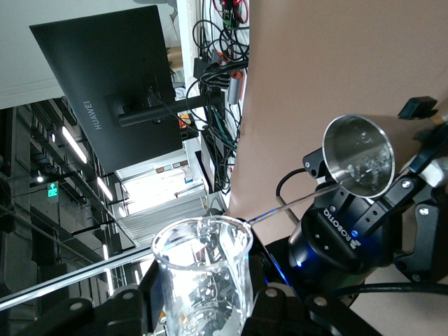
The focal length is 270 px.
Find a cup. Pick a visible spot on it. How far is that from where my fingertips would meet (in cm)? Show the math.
Where the fingertips would meet: at (207, 267), depth ≈ 16.4 cm
Cup: at (201, 253), depth ≈ 16.8 cm
Ahead = object depth − fingertip depth = 16.8 − 16.4 = 0.4 cm
Right of the fingertips ≈ -0.4 cm
Down from the fingertips ≈ -0.7 cm
Total distance = √(ahead² + right² + down²) = √(0.4² + (-0.4)² + (-0.7)²) = 0.9 cm
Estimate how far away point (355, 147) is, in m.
0.15
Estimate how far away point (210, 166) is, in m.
1.15
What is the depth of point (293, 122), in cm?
48.4
